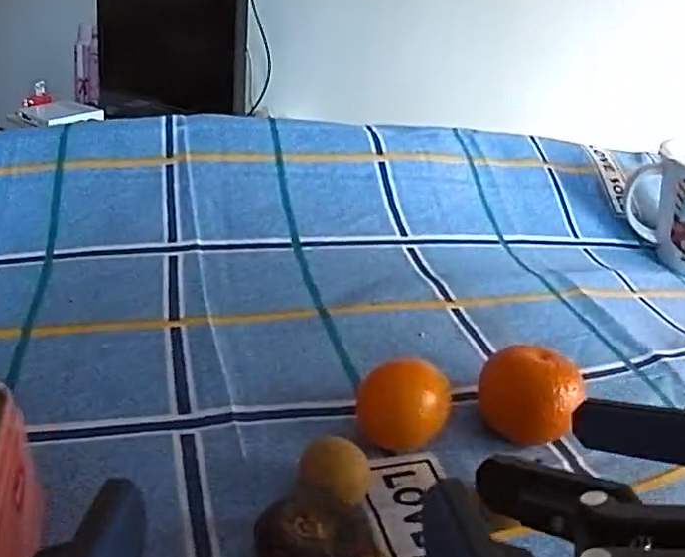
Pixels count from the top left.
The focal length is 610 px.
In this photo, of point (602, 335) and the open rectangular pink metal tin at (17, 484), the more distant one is point (602, 335).
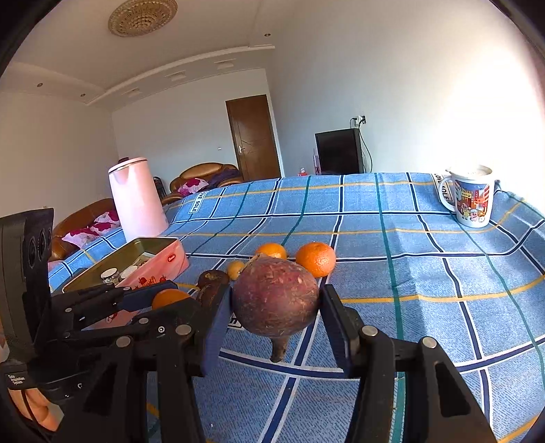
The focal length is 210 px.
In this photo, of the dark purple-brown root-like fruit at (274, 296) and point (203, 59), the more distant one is point (203, 59).
